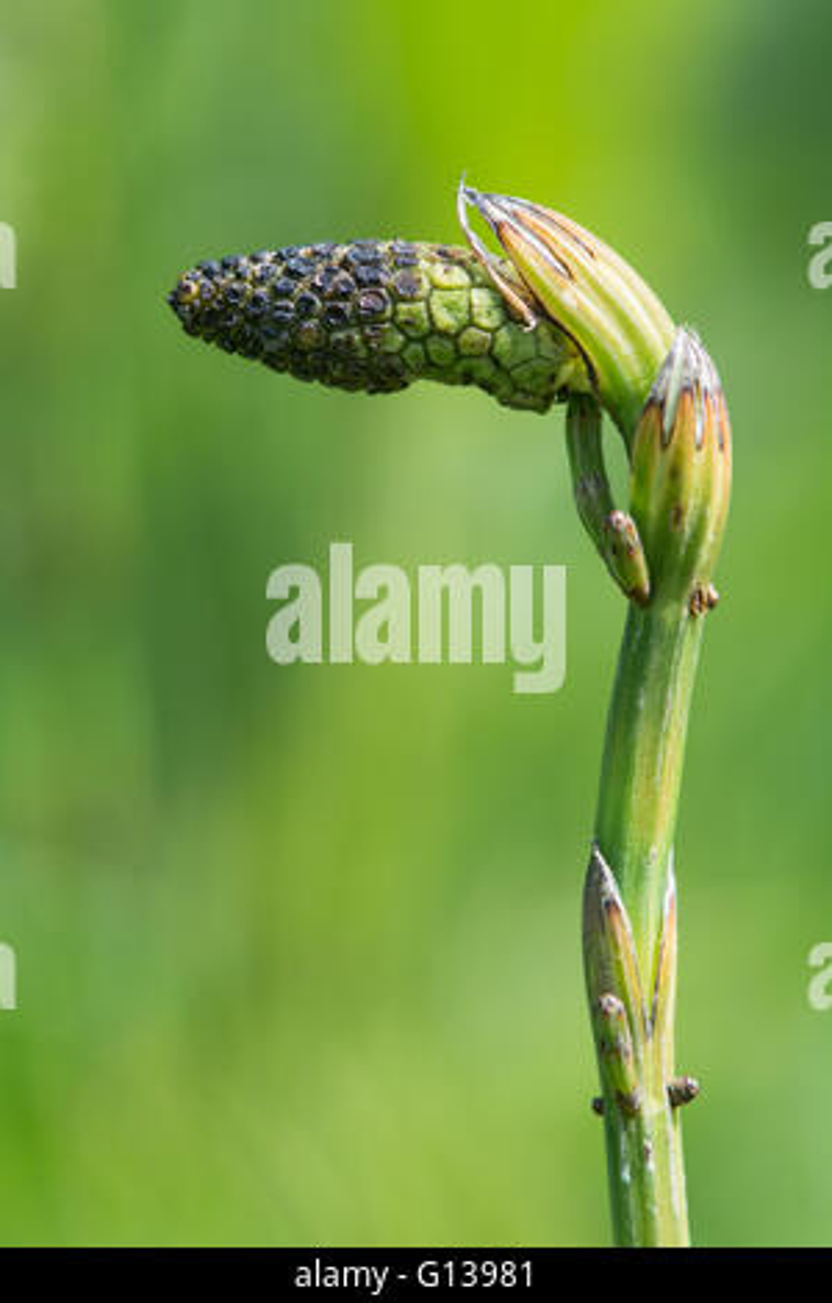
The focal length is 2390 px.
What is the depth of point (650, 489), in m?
0.14
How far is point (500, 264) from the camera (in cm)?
14.1
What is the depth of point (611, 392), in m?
0.14
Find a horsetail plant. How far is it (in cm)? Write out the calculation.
Position in the image: (644, 553)
Opposite edges: (461, 195), (686, 1243)
Span in the image = √((686 − 461)² + (1243 − 195)²) = 1072 px
True span ≈ 6.2 cm
Depth = focal length × true span / span in the image = 2390 × 6.2 / 1072 = 13.8 cm
